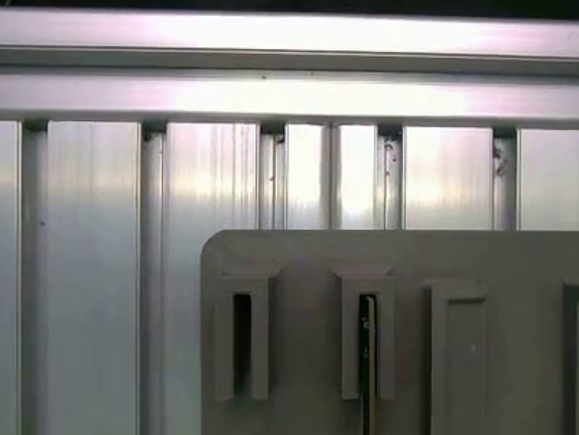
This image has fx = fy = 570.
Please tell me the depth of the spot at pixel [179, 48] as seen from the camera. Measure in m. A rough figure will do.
The depth is 0.20 m.
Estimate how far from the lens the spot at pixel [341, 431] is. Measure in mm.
It's about 181 mm away.
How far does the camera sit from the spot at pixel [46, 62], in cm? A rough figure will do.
The camera is 20 cm from the spot at pixel [46, 62].
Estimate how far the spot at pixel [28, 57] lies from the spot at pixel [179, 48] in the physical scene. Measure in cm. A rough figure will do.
Roughly 5 cm in a straight line.
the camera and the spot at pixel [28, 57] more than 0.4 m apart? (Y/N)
N
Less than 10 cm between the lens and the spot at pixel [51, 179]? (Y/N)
N
